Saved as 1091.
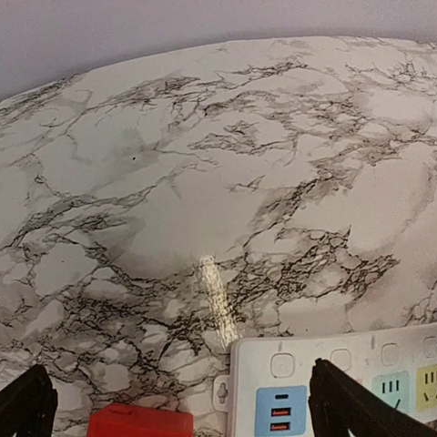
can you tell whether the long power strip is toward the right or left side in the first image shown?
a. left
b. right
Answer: b
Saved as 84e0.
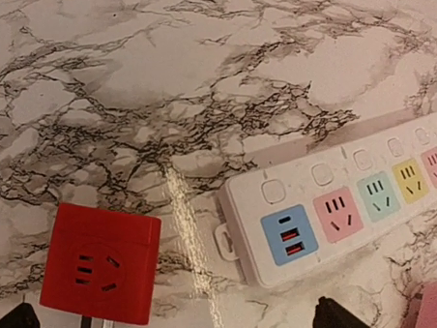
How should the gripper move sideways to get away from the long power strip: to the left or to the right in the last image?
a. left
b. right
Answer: a
